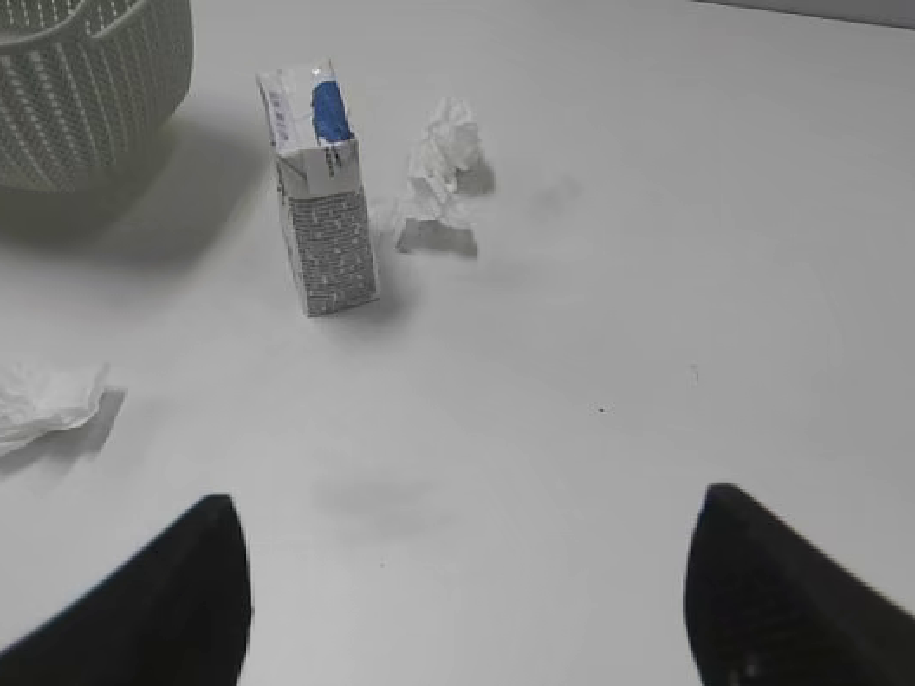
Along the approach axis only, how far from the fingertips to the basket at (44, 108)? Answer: 30.9 centimeters ahead.
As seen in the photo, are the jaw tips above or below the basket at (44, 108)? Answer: In the photo, the jaw tips are below the basket at (44, 108).
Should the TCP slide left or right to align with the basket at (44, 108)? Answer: I'd say left.
